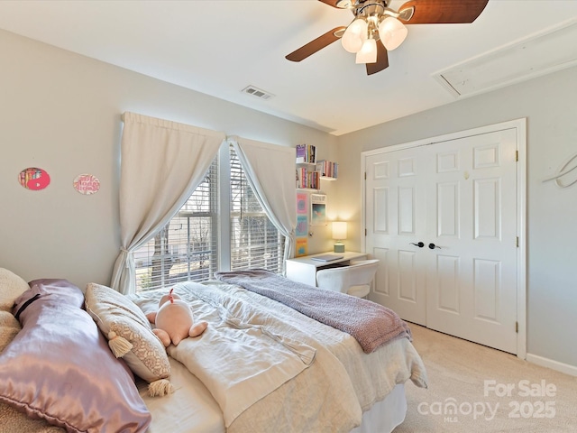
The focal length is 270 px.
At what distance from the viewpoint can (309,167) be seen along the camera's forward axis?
12.0 ft

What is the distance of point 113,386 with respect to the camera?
32.1 inches

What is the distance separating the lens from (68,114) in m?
1.96

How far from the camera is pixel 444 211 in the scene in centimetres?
291

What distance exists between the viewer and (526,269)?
7.87 feet

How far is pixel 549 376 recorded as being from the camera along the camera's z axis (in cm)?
215

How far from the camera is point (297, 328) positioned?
4.48ft

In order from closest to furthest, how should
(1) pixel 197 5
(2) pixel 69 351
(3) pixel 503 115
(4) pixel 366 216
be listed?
(2) pixel 69 351
(1) pixel 197 5
(3) pixel 503 115
(4) pixel 366 216

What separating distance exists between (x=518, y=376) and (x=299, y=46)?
122 inches

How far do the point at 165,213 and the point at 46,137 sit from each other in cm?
94

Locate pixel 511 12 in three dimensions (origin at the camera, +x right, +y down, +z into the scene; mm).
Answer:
(1309, -1198, 1562)

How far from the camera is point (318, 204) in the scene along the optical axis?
3729 mm

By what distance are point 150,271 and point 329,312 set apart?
5.48ft

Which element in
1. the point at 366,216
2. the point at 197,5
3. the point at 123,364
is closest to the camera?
the point at 123,364

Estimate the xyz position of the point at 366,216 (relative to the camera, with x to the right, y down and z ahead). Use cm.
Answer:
(107, 1, 364)

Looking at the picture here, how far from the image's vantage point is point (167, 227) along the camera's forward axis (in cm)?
248

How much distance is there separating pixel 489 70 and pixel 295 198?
217 cm

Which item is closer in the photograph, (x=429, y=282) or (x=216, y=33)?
(x=216, y=33)

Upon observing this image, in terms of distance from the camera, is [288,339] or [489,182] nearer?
[288,339]

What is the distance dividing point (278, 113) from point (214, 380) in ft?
9.24

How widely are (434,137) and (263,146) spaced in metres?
1.91

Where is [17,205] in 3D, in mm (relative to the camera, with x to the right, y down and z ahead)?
(-1816, -76, 1785)

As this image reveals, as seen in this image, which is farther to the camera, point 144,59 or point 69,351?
point 144,59
